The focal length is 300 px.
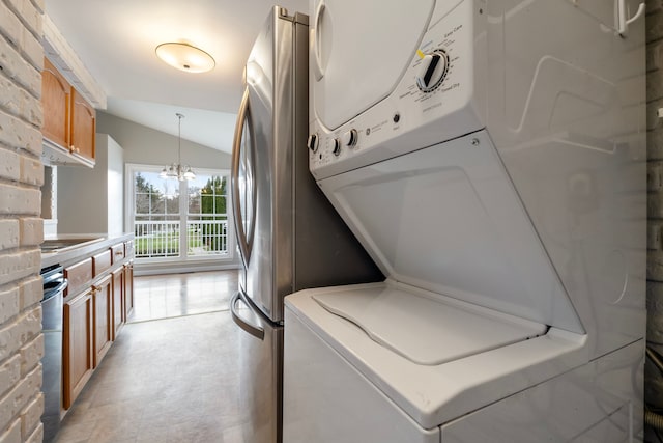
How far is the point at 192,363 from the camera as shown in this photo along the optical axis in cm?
236

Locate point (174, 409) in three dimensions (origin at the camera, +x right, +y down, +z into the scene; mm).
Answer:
(-957, 1144, 1815)

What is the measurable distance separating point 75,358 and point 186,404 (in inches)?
27.0

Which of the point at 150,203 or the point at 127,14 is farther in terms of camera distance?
the point at 150,203

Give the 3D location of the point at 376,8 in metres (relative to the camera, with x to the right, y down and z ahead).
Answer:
(0.09, -0.45, 0.63)

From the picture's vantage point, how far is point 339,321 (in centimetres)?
69

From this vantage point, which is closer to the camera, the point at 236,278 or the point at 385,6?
the point at 385,6

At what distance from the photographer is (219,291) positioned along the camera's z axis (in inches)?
175

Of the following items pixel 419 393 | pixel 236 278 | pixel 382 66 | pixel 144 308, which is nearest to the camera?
pixel 419 393

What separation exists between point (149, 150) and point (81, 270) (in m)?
4.66

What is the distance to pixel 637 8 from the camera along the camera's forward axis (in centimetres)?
68

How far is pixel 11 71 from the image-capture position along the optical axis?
77 centimetres

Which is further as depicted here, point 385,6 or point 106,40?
point 106,40

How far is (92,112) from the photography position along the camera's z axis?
294cm

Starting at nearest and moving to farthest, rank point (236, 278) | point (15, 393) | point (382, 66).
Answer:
point (382, 66) → point (15, 393) → point (236, 278)

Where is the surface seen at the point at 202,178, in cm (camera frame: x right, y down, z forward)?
(-267, -88, 615)

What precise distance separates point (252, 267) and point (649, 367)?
1.27 meters

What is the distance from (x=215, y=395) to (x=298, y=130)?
183 cm

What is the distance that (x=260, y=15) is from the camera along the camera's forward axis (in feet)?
6.16

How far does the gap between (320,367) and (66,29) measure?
282cm

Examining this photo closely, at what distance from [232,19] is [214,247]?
5.06 meters

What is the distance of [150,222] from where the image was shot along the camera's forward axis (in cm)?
577

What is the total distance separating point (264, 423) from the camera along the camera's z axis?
1.06 meters
